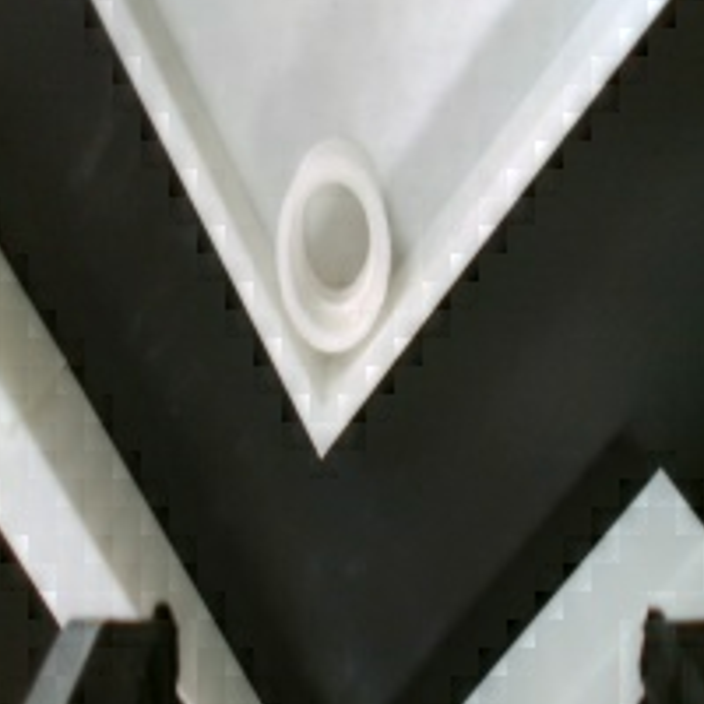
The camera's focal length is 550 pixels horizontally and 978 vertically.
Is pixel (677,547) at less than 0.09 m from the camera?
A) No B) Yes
A
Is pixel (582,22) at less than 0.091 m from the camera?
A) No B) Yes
A
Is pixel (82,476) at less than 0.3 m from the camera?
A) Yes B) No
A
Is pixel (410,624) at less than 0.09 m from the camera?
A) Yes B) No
B
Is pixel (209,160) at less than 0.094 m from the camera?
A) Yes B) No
B
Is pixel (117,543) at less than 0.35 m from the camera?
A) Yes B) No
A
